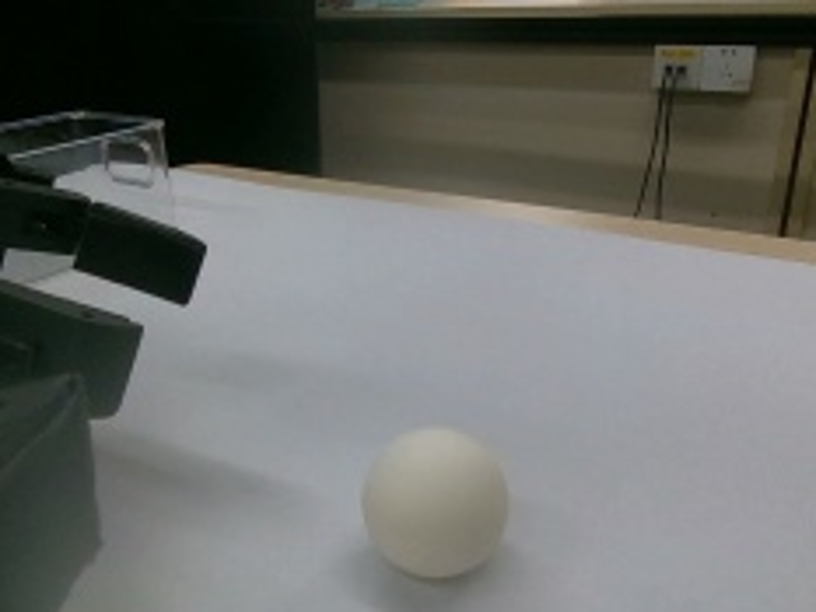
Do you know how wide the ball @ x=436, y=501 is?
a: 3.8 centimetres b: 7.0 centimetres
-> a
